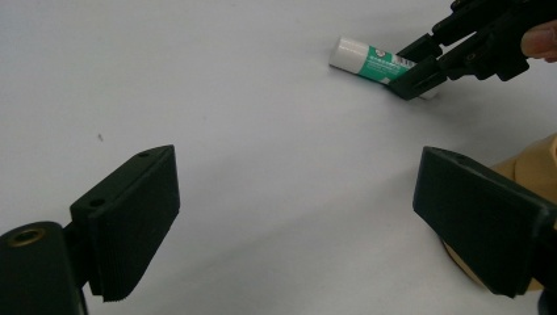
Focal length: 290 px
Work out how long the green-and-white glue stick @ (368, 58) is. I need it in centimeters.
6.1 cm.
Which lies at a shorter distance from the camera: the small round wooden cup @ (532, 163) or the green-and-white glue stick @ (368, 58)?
The small round wooden cup.
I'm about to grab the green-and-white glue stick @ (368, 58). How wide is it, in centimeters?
2.4 cm.
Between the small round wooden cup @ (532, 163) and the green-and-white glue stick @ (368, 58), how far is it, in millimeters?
138 mm.
